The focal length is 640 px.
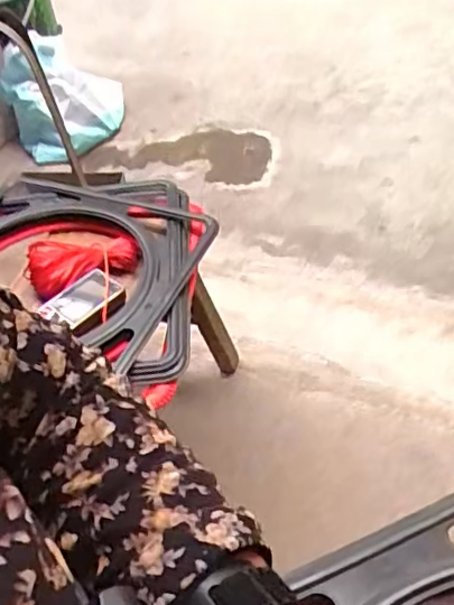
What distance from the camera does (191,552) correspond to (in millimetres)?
261

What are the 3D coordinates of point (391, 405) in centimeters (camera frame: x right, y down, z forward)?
(26.1, 16.3, 100.4)

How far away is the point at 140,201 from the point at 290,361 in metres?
0.403

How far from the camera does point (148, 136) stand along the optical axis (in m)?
1.811

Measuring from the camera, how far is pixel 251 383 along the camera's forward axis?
1065 millimetres

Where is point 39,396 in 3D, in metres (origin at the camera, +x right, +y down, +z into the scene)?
(-0.091, 0.045, 0.308)

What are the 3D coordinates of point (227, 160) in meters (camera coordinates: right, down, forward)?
(0.000, -0.376, 1.693)

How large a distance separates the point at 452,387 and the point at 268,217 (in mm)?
607

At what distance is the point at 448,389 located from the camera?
105.7cm

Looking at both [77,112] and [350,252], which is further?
[77,112]

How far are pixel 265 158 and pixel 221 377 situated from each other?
0.802 meters

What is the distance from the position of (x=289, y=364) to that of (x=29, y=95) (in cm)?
94.8

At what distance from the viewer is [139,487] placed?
285 mm

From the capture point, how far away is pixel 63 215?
851 mm

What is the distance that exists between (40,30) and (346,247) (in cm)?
89.8

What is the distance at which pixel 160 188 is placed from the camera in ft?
2.902

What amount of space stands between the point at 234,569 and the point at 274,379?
2.650 feet

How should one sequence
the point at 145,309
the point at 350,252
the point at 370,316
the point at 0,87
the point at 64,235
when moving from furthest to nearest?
the point at 0,87
the point at 350,252
the point at 370,316
the point at 64,235
the point at 145,309

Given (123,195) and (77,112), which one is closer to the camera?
(123,195)

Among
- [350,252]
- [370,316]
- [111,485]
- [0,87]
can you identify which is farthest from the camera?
[0,87]

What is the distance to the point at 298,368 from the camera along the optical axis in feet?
3.559

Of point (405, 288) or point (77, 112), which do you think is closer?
point (405, 288)

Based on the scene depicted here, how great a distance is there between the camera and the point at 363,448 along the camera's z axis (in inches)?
38.03
